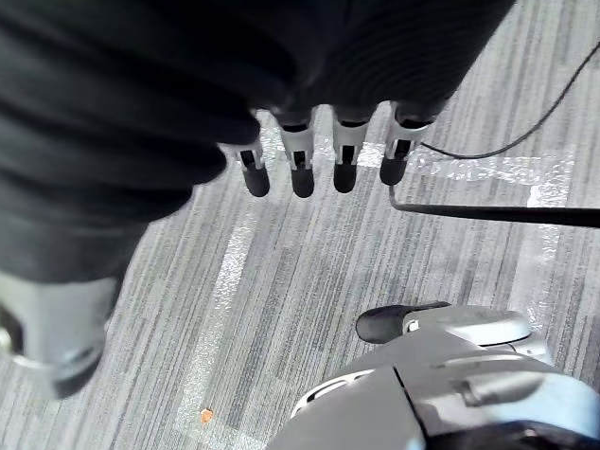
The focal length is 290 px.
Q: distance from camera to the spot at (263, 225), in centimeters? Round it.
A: 70 cm.
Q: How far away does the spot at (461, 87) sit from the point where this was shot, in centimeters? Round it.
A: 68 cm.
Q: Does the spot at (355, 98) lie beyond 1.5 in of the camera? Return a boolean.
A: True
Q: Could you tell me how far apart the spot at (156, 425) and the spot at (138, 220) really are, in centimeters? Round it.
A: 77 cm.
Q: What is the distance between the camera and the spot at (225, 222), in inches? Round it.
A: 29 in.
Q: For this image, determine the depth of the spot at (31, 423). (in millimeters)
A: 715 mm.
